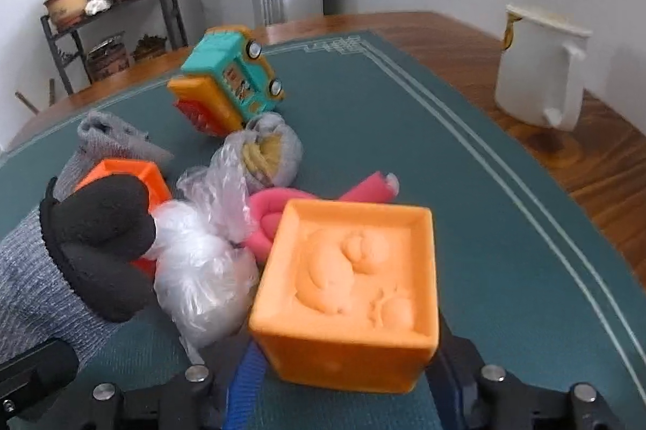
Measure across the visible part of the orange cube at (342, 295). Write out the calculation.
Actual span ~ 5.3 cm
Edges: (256, 291), (438, 301)
Span in pixels = sqrt((438 - 256)**2 + (301 - 291)**2) = 182 px
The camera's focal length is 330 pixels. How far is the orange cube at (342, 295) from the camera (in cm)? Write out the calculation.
Depth = focal length * actual span / span in pixels = 330 * 5.3 / 182 = 9.6 cm
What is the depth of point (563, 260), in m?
0.156
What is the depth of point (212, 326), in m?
0.122
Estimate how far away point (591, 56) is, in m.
0.300
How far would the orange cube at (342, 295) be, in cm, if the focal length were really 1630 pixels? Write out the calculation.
Depth = focal length * actual span / span in pixels = 1630 * 5.3 / 182 = 47.5 cm
